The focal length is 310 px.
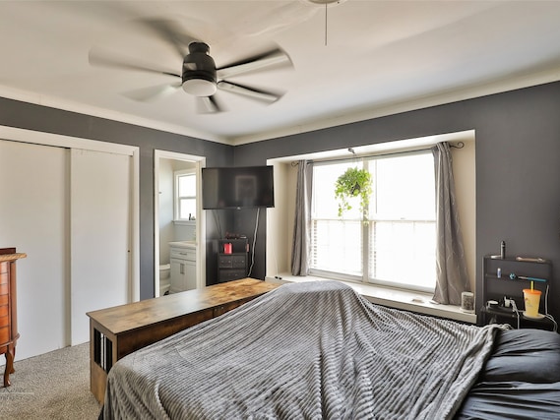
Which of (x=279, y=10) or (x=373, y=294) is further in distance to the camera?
(x=373, y=294)

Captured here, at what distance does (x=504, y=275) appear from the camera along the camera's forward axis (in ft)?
8.91

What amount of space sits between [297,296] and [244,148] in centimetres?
297

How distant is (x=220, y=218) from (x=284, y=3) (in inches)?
133

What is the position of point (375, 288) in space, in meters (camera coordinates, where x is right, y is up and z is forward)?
(1.14, -0.95, 3.83)

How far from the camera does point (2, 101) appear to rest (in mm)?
2669

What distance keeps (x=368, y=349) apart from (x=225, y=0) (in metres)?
2.05

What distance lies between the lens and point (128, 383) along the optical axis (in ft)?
4.90

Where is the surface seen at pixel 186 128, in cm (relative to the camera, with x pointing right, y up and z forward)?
(-124, 108, 410)

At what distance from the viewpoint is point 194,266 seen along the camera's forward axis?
455cm

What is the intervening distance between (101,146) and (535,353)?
3.90 meters

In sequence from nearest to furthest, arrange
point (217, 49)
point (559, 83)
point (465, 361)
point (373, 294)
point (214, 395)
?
point (214, 395)
point (465, 361)
point (217, 49)
point (559, 83)
point (373, 294)

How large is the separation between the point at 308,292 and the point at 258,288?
69 cm

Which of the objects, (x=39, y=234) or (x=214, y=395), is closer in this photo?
(x=214, y=395)

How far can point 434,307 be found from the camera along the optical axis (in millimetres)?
3113

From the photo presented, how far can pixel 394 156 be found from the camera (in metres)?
3.77

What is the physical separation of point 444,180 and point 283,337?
2431 mm

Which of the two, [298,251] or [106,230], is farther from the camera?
[298,251]

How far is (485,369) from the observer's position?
159 cm

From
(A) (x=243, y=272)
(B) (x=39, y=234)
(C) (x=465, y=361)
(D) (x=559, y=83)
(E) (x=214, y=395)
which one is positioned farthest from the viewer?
(A) (x=243, y=272)

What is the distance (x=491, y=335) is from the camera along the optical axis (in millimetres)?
1921

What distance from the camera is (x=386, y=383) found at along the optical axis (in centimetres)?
152

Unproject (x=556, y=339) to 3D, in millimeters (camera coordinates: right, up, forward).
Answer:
(1502, -707, 1775)
